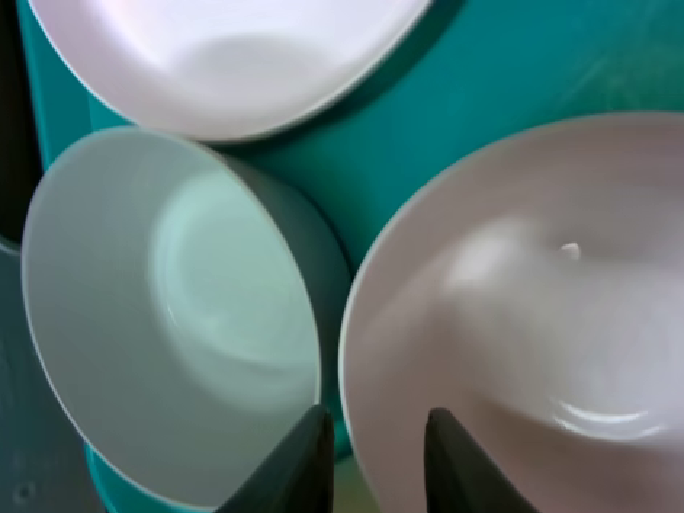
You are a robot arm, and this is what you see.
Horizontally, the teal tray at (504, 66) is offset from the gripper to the right.
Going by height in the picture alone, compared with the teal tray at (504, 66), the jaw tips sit lower.
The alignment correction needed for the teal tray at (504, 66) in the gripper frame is 36 mm right and 66 mm up.
